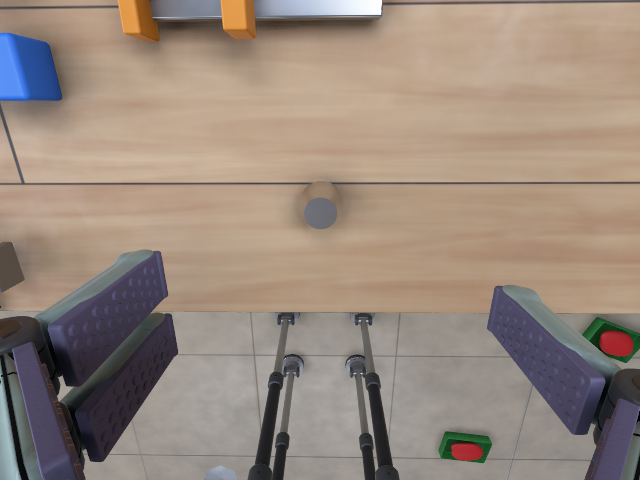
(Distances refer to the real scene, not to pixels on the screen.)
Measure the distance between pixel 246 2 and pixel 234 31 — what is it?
0.020 meters

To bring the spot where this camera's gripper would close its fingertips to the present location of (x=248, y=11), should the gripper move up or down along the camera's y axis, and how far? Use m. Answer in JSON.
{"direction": "up", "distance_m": 0.189}

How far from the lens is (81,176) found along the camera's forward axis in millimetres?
343

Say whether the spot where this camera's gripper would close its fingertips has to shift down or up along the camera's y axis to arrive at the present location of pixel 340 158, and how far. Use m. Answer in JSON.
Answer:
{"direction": "up", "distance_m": 0.103}

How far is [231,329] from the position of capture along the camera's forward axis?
1.416 meters

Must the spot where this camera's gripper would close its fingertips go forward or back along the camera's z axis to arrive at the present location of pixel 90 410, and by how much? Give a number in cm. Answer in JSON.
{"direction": "back", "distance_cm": 4.1}

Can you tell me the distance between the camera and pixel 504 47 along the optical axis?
29.7 centimetres

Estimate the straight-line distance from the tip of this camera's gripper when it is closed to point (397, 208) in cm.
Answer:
23.8

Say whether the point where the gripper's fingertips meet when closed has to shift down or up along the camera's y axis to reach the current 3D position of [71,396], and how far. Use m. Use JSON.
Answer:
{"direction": "down", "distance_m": 0.018}

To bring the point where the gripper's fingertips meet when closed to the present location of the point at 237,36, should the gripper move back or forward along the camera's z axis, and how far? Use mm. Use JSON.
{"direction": "forward", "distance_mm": 135}

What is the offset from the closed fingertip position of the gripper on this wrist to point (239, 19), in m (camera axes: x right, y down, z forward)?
(-0.060, -0.180, 0.112)

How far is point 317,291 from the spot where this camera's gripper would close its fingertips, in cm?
25.6

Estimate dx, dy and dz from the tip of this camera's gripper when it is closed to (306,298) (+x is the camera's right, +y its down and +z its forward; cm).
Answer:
(-1.8, 4.1, 25.7)

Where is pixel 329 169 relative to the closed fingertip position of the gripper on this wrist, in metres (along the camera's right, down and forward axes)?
(0.006, -0.094, 0.206)

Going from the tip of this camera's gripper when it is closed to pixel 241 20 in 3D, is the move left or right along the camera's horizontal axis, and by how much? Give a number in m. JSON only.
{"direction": "left", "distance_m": 0.059}

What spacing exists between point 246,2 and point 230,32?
0.90 inches

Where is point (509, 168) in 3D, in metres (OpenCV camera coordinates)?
(0.184, -0.069, 0.333)

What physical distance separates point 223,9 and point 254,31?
0.032m

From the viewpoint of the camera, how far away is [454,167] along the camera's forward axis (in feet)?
1.096

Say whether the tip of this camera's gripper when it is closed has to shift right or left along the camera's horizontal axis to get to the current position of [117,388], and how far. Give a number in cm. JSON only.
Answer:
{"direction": "left", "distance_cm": 6.2}
